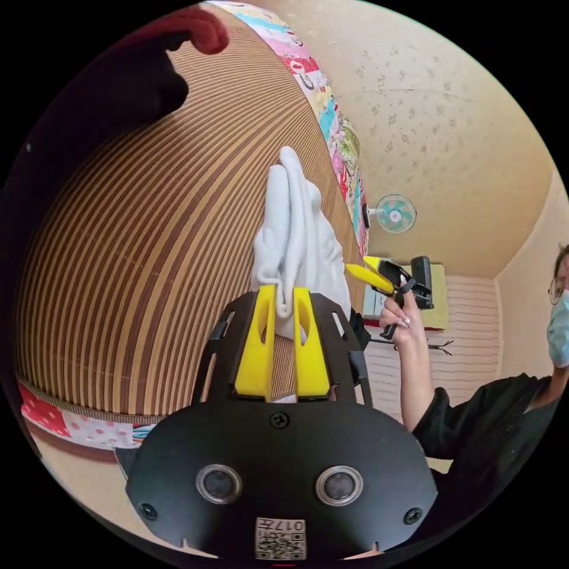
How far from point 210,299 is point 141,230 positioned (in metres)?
0.112

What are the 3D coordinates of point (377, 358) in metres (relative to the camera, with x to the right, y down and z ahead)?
(1.439, 1.082, 2.330)

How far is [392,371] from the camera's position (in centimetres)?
214.3

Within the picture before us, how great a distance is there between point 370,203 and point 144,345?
2.008 m

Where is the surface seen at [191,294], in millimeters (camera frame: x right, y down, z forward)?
(-109, 4, 172)

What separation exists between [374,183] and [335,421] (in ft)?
6.037

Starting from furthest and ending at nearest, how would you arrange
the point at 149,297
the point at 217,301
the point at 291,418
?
the point at 217,301 → the point at 149,297 → the point at 291,418

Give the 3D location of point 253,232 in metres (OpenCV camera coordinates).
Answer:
(-0.053, -0.091, 0.250)

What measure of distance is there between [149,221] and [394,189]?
6.177 ft

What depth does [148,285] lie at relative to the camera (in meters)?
0.130

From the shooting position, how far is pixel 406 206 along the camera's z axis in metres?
1.141

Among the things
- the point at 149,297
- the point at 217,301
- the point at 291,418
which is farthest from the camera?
the point at 217,301

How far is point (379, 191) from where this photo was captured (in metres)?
1.352

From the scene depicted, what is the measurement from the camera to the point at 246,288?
24.4cm

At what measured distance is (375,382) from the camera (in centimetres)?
222.2

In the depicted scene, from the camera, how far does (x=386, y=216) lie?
132.2 cm

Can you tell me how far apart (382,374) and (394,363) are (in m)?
0.264

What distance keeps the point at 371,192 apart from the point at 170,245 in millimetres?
1846

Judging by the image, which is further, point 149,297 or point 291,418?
point 149,297

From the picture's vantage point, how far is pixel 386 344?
231.5 cm

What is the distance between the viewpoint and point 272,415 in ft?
0.160
